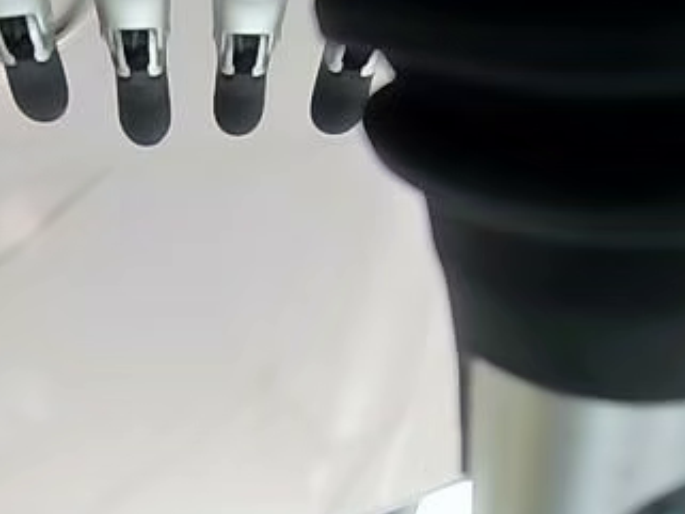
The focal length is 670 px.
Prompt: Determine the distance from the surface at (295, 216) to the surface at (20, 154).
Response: It comes to 278 mm.

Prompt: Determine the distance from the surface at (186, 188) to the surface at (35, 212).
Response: It comes to 140 mm.

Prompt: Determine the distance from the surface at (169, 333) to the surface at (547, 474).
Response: It comes to 633 mm.

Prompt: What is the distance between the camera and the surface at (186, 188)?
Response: About 611 mm.

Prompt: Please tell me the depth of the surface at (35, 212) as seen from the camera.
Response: Maybe 545 mm.

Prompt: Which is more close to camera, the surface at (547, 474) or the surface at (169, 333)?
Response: The surface at (547, 474) is in front.

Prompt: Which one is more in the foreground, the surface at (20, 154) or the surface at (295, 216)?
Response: The surface at (20, 154) is the nearer one.

